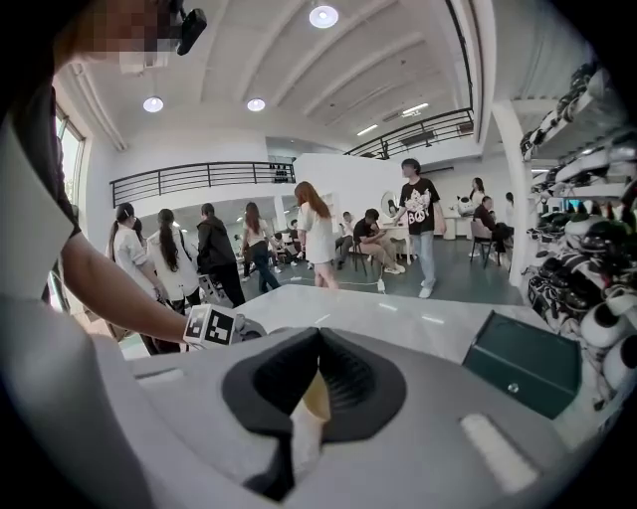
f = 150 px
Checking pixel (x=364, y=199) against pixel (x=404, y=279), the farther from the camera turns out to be pixel (x=364, y=199).
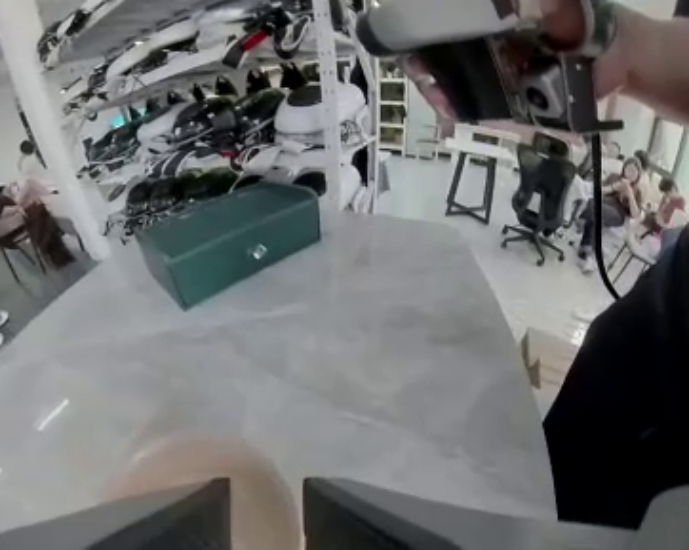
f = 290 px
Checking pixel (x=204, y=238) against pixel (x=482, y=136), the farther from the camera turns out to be pixel (x=482, y=136).
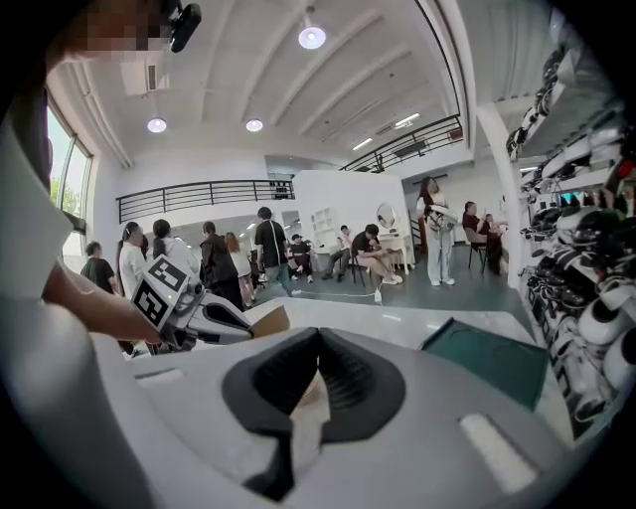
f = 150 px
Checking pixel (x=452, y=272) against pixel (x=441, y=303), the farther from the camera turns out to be pixel (x=452, y=272).
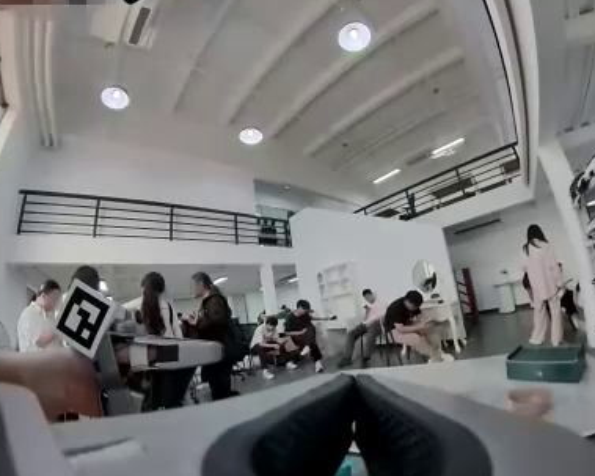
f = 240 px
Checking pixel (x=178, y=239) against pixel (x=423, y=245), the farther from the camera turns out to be pixel (x=178, y=239).
